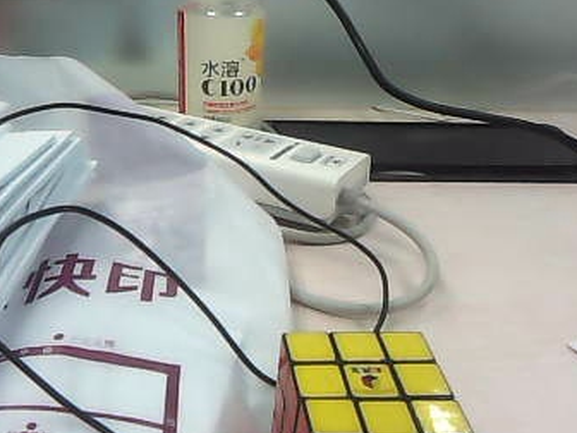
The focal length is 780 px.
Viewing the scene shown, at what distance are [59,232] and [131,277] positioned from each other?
0.052 meters

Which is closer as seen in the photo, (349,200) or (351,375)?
(351,375)

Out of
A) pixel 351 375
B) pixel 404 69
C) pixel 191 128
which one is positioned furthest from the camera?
pixel 404 69

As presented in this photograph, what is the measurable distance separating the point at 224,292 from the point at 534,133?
385 millimetres

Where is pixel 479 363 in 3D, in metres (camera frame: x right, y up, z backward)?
(0.094, -0.072, -0.398)

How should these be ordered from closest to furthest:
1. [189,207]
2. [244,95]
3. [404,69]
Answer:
[189,207]
[244,95]
[404,69]

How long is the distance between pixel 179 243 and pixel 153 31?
0.980 feet

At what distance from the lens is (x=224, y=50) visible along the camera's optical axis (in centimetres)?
54.9

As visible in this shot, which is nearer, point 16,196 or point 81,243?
point 16,196

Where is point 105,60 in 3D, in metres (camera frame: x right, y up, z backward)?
(-0.156, 0.133, -0.652)

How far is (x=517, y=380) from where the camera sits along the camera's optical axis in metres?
0.390

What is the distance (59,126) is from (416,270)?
0.743 ft

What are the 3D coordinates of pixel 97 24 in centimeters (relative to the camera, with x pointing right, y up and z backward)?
(-15.9, 16.0, -63.5)

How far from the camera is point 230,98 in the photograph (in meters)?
0.567

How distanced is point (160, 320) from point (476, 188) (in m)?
0.305

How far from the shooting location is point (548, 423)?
14.41 inches

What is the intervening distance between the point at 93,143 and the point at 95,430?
21.0cm

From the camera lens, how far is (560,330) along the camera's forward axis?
430mm

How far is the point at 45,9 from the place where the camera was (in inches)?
24.47

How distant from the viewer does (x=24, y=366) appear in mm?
305

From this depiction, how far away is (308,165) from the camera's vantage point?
0.482 metres

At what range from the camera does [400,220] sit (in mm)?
499

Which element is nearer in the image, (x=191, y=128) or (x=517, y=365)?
(x=517, y=365)
